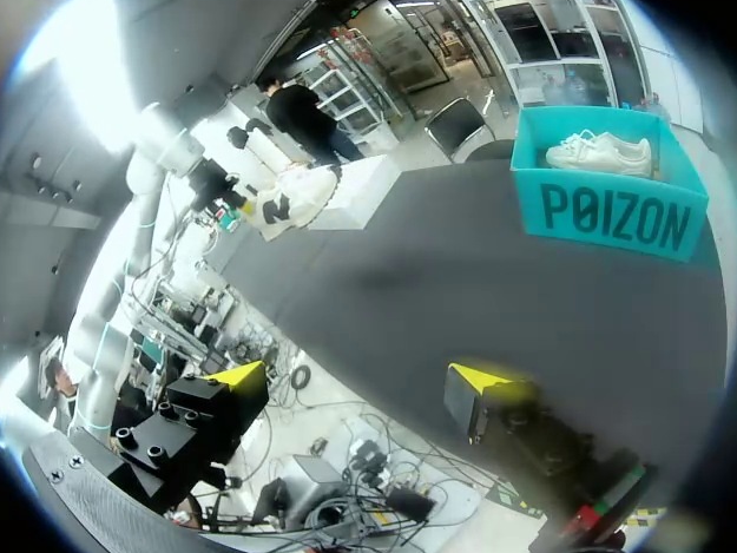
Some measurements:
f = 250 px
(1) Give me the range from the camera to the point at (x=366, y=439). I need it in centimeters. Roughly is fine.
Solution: 103
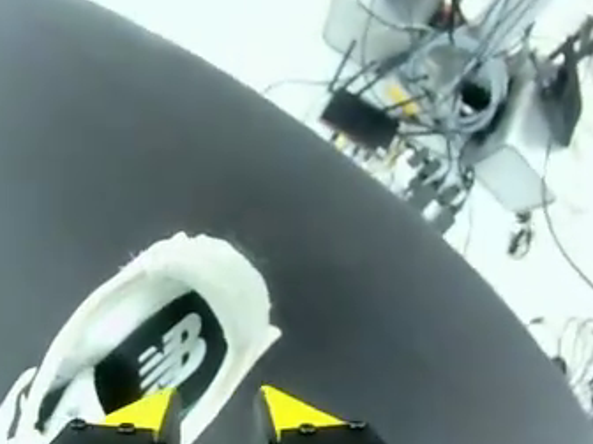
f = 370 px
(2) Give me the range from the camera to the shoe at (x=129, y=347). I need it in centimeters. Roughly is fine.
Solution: 17
